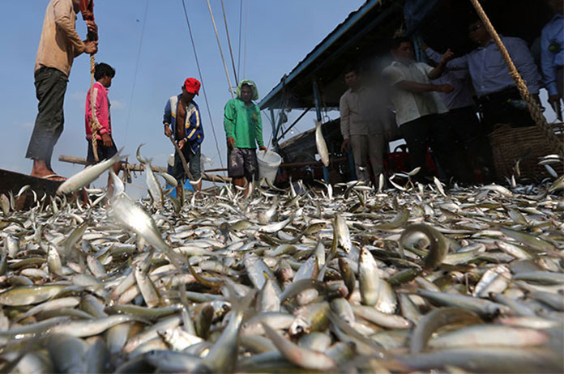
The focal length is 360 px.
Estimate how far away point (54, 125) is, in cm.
320.8
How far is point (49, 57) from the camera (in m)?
3.247
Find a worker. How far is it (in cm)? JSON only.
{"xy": [420, 107], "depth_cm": 355.0}
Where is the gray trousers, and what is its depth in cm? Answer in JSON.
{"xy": [48, 113], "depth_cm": 317.7}
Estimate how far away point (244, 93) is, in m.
4.927
